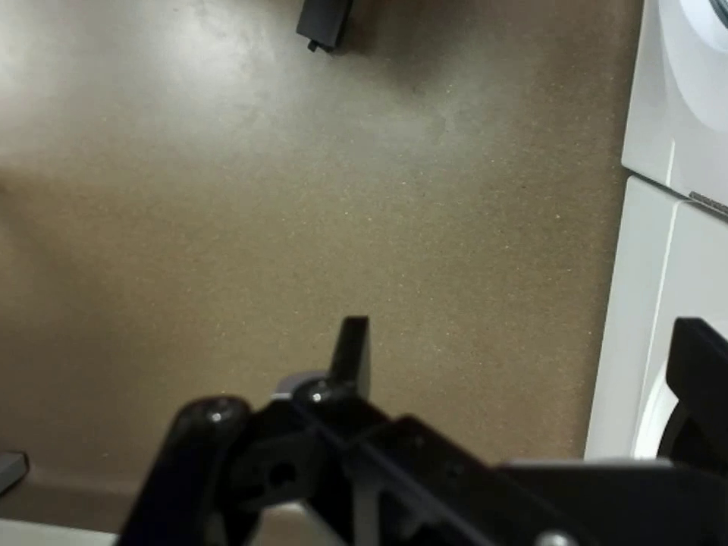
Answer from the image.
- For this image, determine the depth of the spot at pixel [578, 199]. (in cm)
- Roughly 93 cm from the viewpoint.
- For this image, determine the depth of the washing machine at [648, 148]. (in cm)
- Roughly 77 cm from the viewpoint.
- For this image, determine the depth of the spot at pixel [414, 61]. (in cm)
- Roughly 93 cm from the viewpoint.
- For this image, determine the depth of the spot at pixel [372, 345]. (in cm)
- Roughly 109 cm from the viewpoint.
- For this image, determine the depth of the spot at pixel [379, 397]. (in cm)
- Roughly 113 cm from the viewpoint.
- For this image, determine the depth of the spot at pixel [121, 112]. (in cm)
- Roughly 106 cm from the viewpoint.
